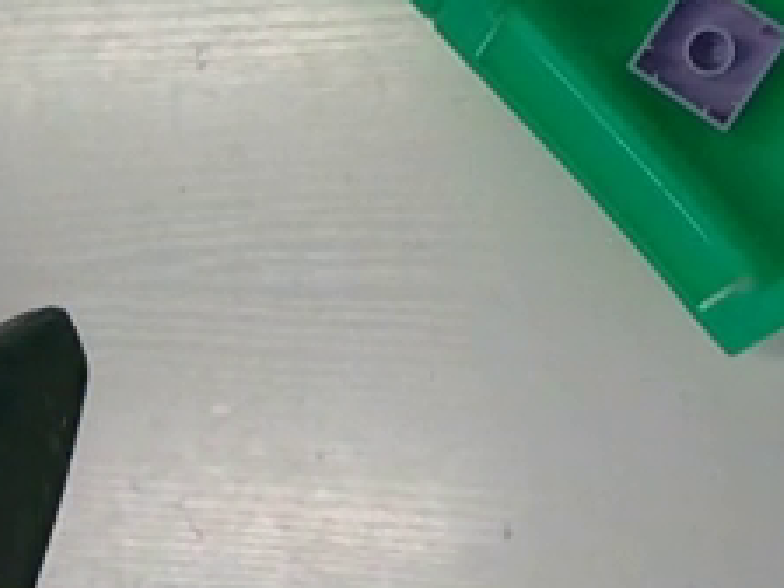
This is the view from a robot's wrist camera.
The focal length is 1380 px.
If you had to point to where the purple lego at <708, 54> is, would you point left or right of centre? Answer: right
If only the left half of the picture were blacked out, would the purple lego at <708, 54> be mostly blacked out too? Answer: no
